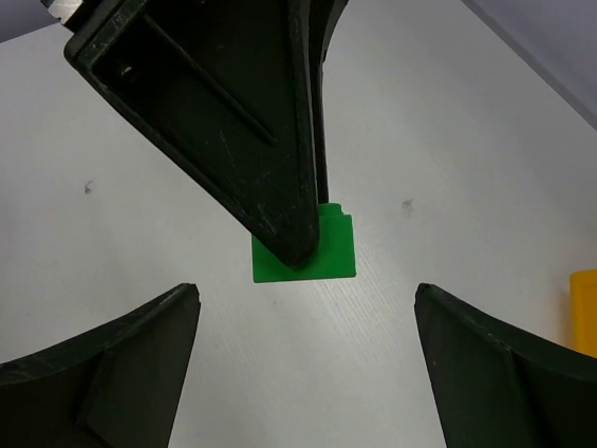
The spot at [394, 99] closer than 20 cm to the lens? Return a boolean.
false
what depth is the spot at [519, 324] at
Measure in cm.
I'd estimate 39.2 cm.
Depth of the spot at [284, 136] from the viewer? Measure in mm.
The camera is 121 mm from the spot at [284, 136].
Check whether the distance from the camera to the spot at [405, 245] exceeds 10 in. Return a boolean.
true
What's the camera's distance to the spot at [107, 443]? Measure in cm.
Roughly 8.5 cm from the viewpoint.
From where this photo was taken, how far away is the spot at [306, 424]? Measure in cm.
Around 36.0 cm.
